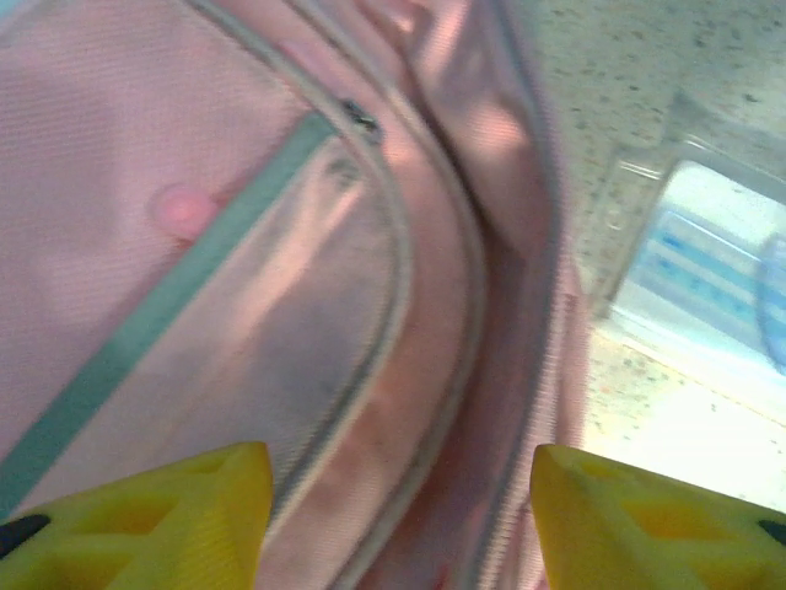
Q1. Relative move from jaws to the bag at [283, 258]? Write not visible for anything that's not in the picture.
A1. 2.9 cm left, 2.7 cm up and 4.2 cm forward

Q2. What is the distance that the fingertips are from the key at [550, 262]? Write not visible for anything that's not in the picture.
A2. not visible

